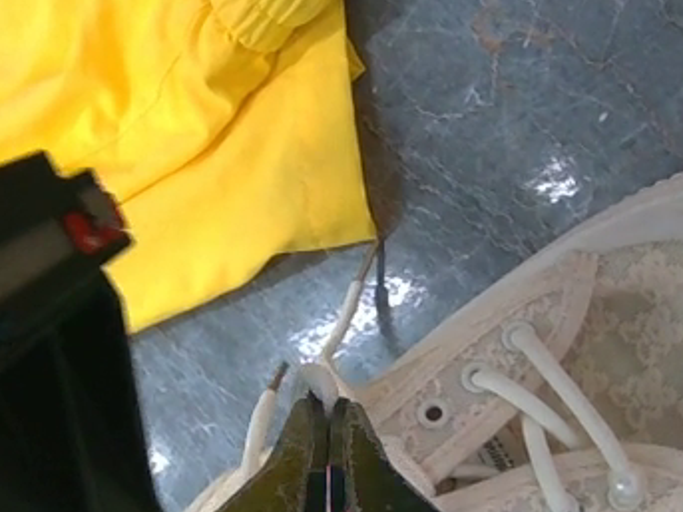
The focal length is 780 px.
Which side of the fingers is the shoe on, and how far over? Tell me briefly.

Just about 9.1 centimetres to the right.

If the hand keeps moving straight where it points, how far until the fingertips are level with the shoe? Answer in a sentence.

I'd say 4.1 centimetres.

